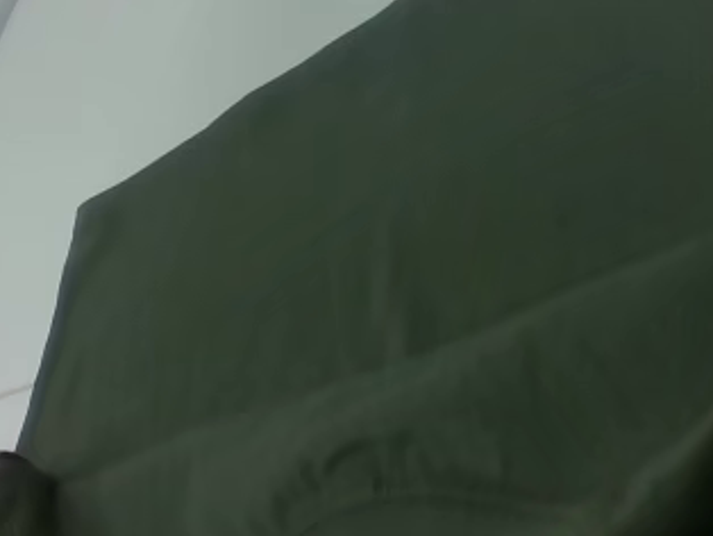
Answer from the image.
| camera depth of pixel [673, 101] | 452 millimetres |
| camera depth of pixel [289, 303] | 551 millimetres |
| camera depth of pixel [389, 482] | 450 millimetres |
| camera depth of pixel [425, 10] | 602 millimetres |
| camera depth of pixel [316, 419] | 495 millimetres |
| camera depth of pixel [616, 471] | 387 millimetres |
